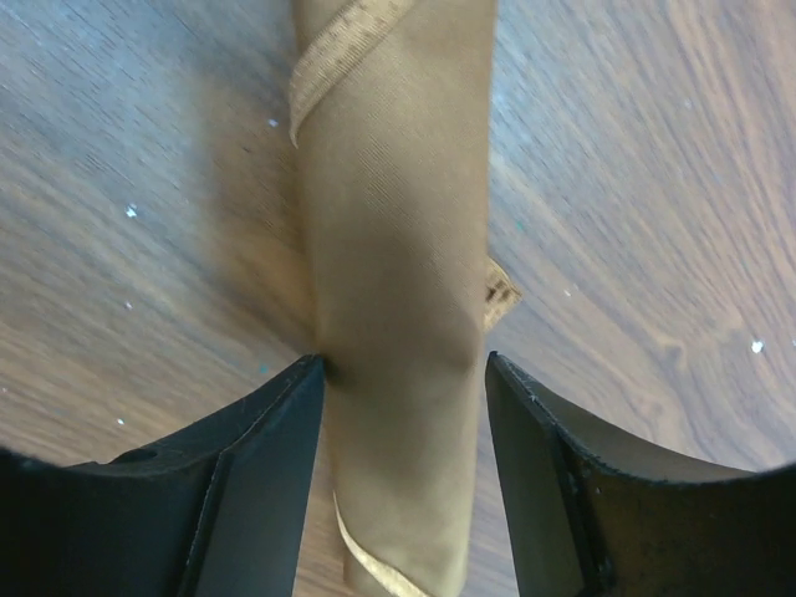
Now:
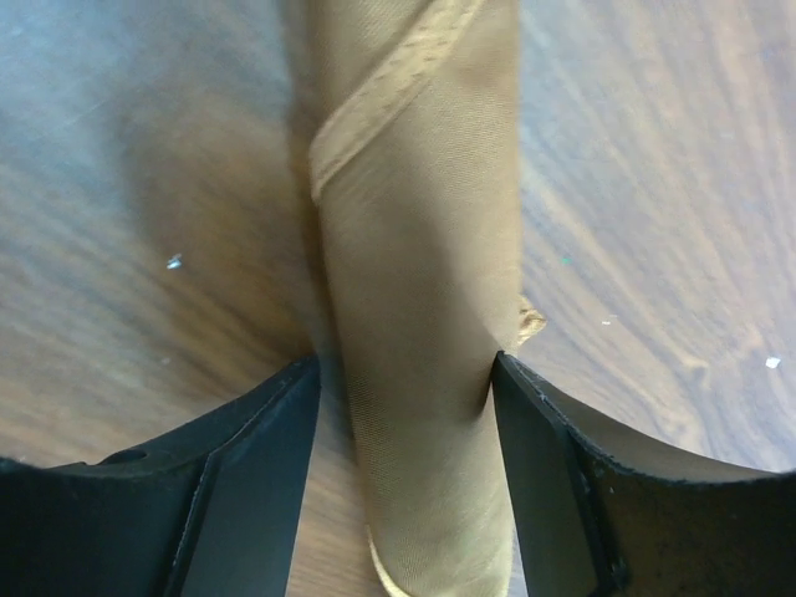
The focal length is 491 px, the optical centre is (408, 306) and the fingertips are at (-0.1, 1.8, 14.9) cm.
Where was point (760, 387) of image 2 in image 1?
[744, 371]
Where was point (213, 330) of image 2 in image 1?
[171, 278]
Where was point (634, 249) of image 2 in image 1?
[593, 218]
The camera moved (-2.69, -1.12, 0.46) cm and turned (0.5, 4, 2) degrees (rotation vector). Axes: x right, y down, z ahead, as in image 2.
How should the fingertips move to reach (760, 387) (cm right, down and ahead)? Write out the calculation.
In image 1: (744, 371)
Lens distortion: small
Corrected for the turn = (744, 371) rotated by (-0.5, -4, -2) degrees = (698, 362)
Parallax in x = 698 - 760 = -62 px
Pixels from centre = 698 - 408 = 290 px
Depth = (focal length · move right - pixels from centre · move ahead) / parallax = (491 · (-2.69) - 290 · 0.46) / (-62) = (-1320.79 - 133.4) / (-62) = -1454.19 / (-62) = 23.5 cm
Right of the camera ≈ 17.2 cm
Down from the camera ≈ 3.9 cm
From the fingertips = (right, down, depth) - fingertips = (17.2, 3.9, 23.5) - (-0.1, 1.8, 14.9) = (17.3, 2.1, 8.6) cm
Would the fingertips close on that exact spot? no
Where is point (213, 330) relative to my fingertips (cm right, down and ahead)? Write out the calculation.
In image 1: (171, 278)
Lens distortion: small
Corrected for the turn = (171, 278) rotated by (-0.5, -4, -2) degrees = (126, 291)
Parallax in x = 126 - 213 = -87 px
Pixels from centre = 126 - 408 = -282 px
Depth = (focal length · move right - pixels from centre · move ahead) / parallax = (491 · (-2.69) - (-282) · 0.46) / (-87) = (-1320.79 - (-129.72)) / (-87) = -1191.07 / (-87) = 13.7 cm
Right of the camera = (x - centre x) · depth / focal length = (213 - 408) · 13.7 / 491 = -5.4 cm
Down from the camera = (y - centre y) · depth / focal length = (330 - 306) · 13.7 / 491 = 0.7 cm
From the fingertips = (right, down, depth) - fingertips = (-5.4, 0.7, 13.7) - (-0.1, 1.8, 14.9) = (-5.3, -1.1, -1.2) cm
Would the fingertips close on that exact spot? no
